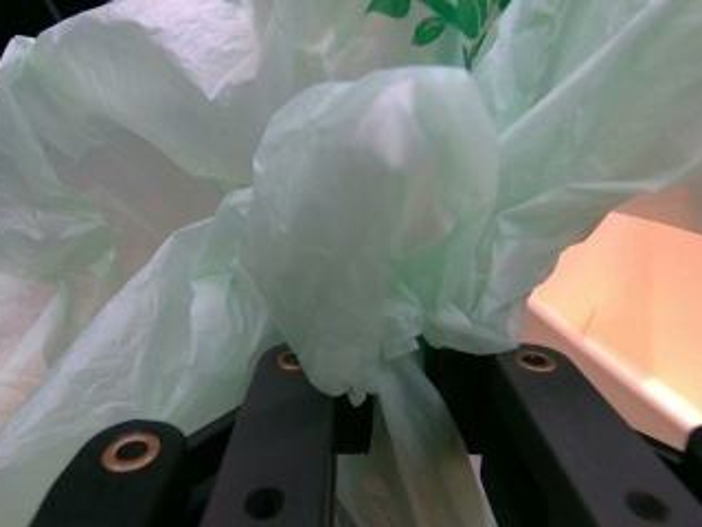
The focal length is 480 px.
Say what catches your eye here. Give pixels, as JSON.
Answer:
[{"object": "bag", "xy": [365, 207]}]

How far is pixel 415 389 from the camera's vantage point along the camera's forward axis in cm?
7.8

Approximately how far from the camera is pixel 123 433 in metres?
0.063

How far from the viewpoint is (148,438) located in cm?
6.2

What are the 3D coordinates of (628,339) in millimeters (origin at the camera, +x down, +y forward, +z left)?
(56, 349, -203)

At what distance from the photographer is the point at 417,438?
78 millimetres

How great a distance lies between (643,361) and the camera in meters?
0.344

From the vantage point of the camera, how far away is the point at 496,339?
7.6 centimetres

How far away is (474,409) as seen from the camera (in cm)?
8.2

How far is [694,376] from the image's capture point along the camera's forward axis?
326 millimetres

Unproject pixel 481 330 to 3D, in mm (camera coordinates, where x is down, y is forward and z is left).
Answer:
(11, 76, -21)
